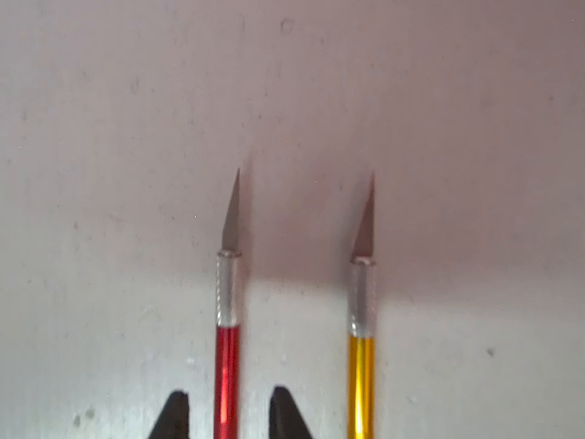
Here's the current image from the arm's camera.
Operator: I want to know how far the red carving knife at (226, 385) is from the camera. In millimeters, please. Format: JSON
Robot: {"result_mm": 133}
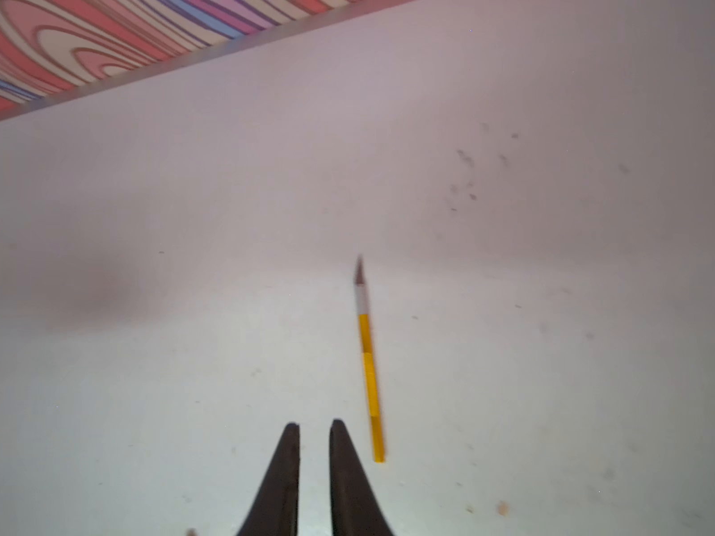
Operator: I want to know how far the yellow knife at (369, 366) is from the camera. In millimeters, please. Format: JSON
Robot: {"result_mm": 228}
